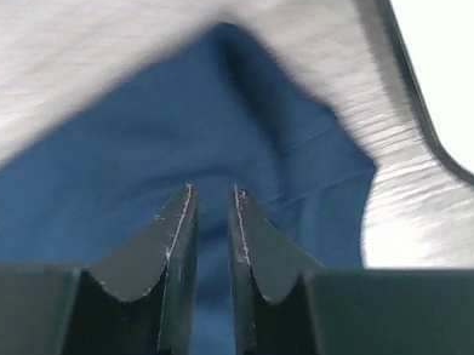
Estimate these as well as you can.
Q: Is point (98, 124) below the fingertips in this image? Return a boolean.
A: false
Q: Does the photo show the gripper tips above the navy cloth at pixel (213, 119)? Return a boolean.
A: false
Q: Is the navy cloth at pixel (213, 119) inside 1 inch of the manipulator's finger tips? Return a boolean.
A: false
